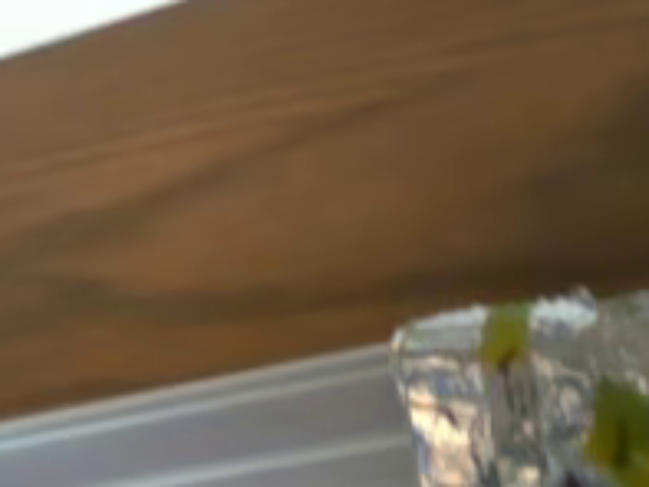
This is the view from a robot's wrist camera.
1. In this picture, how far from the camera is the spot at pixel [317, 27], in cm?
It's about 36.4 cm away.
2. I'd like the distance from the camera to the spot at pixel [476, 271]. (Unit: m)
Estimated at 0.298 m.
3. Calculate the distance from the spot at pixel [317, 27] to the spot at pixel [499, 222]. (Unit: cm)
Estimated: 10.5 cm.
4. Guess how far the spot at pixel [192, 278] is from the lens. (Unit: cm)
Looks like 34.4 cm.
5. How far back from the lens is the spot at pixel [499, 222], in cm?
30.1 cm from the camera.
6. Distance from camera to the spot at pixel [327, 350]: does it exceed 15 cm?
Yes
